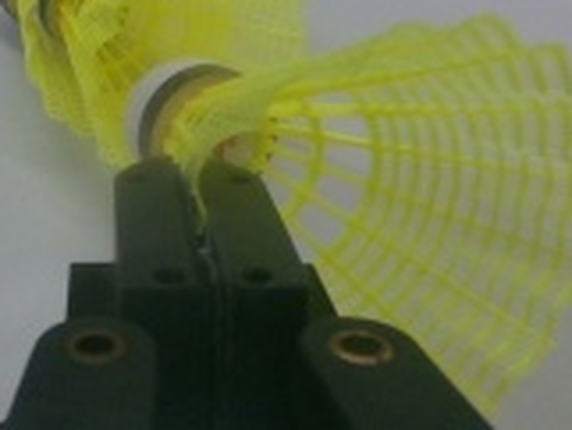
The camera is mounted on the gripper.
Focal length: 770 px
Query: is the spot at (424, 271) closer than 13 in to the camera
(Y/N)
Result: Y
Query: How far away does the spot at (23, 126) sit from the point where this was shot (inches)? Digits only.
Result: 8.5
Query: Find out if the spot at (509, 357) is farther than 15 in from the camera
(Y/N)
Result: N
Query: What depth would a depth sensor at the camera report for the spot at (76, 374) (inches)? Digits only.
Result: 2.7
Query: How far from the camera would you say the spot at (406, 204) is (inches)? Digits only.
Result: 6.5
